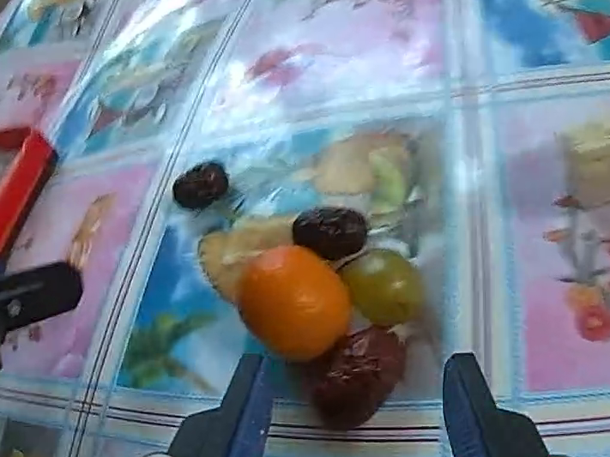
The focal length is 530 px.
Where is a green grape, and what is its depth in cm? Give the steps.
Pixel: (382, 278)
Endpoints: (371, 251), (400, 323)
Size in pixels = sqrt((400 - 371)**2 + (323 - 251)**2) = 78 px
Physical size ~ 2.4 cm
Depth = focal length * physical size / size in pixels = 530 * 2.4 / 78 = 16.3 cm
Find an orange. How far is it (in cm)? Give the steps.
Pixel: (291, 297)
Endpoints: (251, 260), (334, 343)
Size in pixels = sqrt((334 - 251)**2 + (343 - 260)**2) = 117 px
Physical size ~ 3.6 cm
Depth = focal length * physical size / size in pixels = 530 * 3.6 / 117 = 16.3 cm
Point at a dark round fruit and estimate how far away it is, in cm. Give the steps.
Pixel: (334, 231)
Endpoints: (292, 234), (367, 234)
Size in pixels = 367 - 292 = 75 px
Physical size ~ 2.7 cm
Depth = focal length * physical size / size in pixels = 530 * 2.7 / 75 = 19.1 cm
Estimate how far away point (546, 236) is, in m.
0.170
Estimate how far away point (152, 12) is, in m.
0.400
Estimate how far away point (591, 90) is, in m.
0.201
